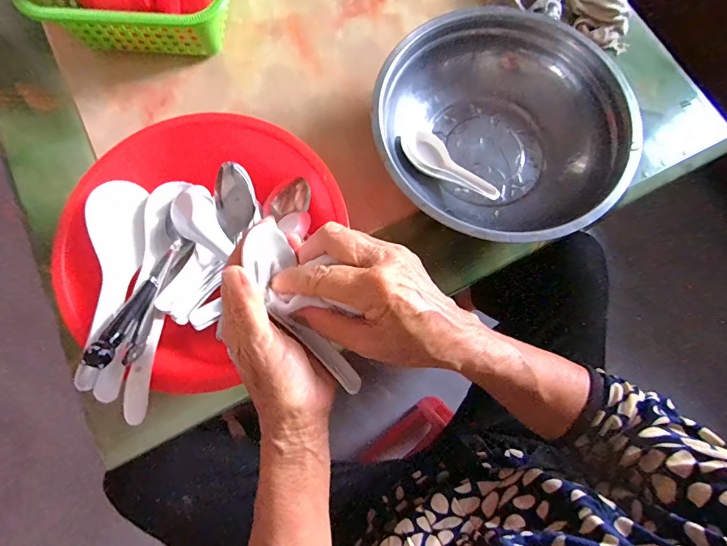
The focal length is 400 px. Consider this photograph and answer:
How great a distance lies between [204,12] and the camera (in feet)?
1.42

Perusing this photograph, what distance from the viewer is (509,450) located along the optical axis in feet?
1.39

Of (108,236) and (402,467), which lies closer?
(108,236)

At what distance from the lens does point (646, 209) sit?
483 millimetres

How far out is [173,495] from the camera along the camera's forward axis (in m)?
0.42

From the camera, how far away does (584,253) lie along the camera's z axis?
20.39 inches

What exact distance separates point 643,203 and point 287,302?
45.3 cm

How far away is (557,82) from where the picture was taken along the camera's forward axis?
44.1 cm

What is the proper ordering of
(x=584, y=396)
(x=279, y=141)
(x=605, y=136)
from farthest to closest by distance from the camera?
(x=605, y=136)
(x=279, y=141)
(x=584, y=396)

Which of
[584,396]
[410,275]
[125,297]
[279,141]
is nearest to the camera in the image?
[410,275]

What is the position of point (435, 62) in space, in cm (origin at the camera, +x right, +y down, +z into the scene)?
(7.9, -23.2, 44.5)

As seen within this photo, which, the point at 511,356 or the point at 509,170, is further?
the point at 509,170

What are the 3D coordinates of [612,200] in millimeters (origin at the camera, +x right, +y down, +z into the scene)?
(233, -67, 378)

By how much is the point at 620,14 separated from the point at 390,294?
0.50m

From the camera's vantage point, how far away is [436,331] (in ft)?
0.81

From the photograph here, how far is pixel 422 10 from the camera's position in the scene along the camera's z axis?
1.708 ft

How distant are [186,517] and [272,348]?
1.021 ft

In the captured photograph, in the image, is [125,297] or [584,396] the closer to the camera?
[584,396]

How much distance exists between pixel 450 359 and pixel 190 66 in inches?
18.32

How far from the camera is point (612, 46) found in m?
0.50

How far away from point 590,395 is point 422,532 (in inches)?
6.69

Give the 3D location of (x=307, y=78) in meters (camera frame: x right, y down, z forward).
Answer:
(-0.068, -0.236, 0.491)

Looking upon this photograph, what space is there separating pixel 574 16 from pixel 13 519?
1569 millimetres
